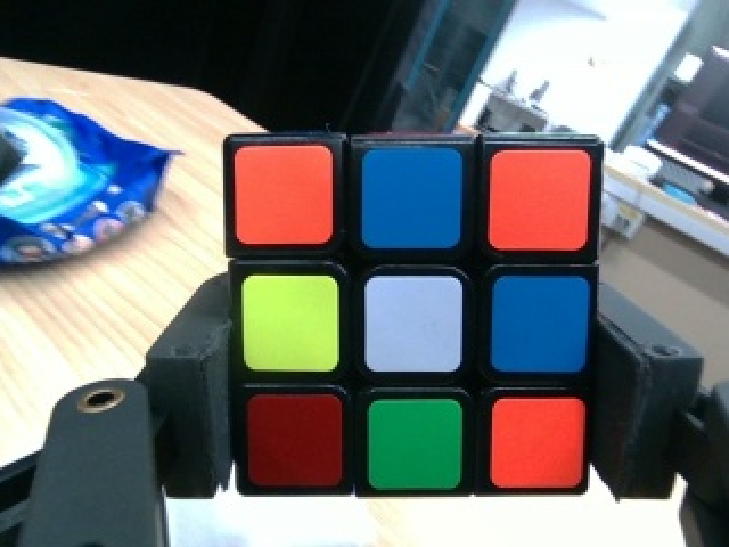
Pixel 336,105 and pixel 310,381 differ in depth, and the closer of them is pixel 310,381.
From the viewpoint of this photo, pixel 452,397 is 0.08 metres away.
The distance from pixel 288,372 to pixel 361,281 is 0.02 metres.
